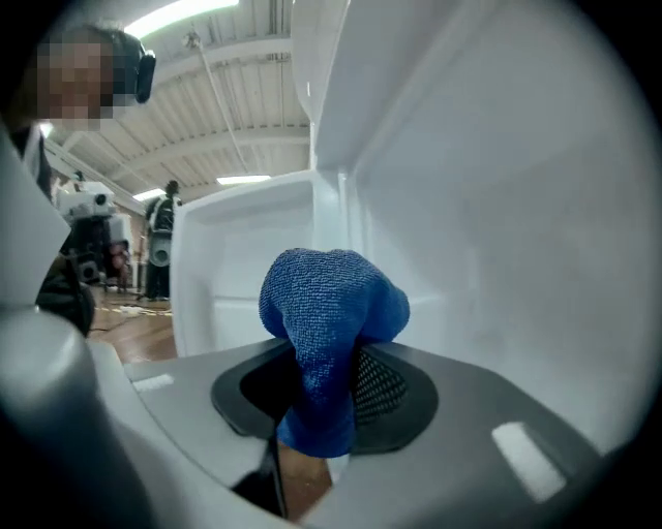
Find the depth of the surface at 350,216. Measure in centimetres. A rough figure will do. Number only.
17
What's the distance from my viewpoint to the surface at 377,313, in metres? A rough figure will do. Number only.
0.09
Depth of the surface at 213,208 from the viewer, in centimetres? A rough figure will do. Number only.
22
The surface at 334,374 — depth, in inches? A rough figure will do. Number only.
3
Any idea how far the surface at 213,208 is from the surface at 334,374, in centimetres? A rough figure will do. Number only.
29
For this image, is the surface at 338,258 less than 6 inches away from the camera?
yes
